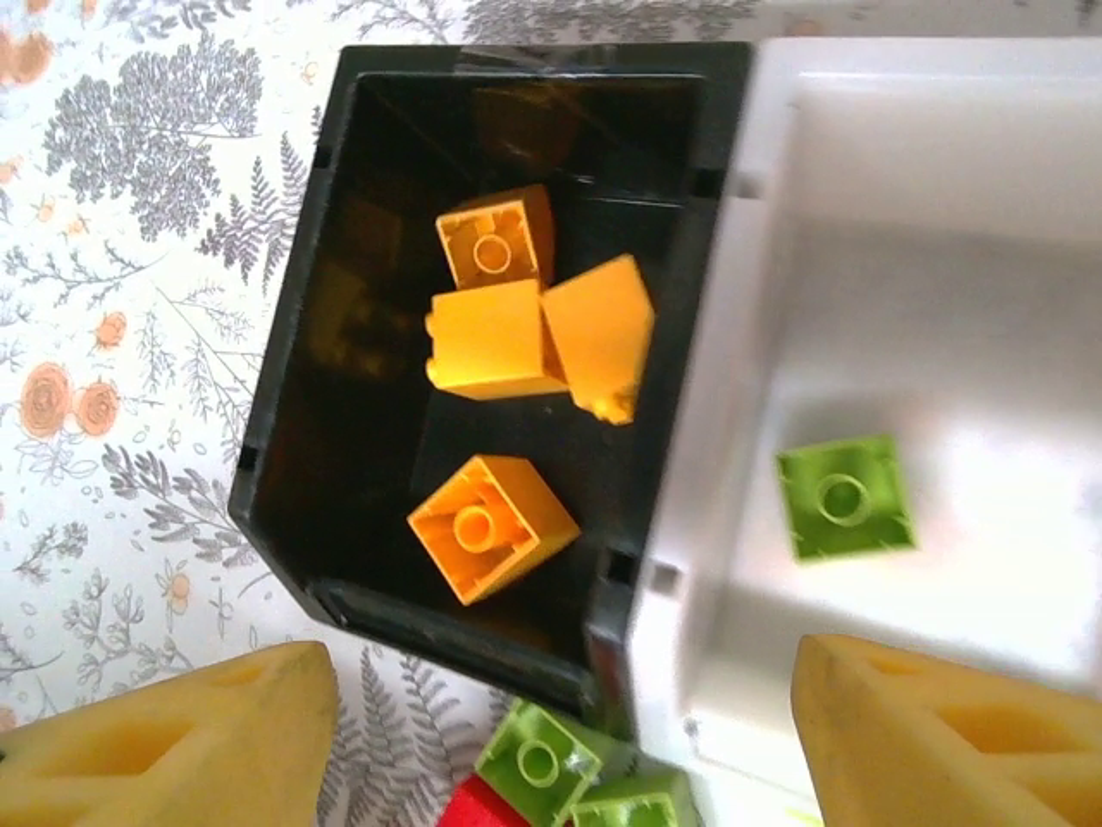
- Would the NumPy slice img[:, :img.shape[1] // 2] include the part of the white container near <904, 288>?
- No
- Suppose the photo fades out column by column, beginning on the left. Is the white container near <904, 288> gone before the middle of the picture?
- No
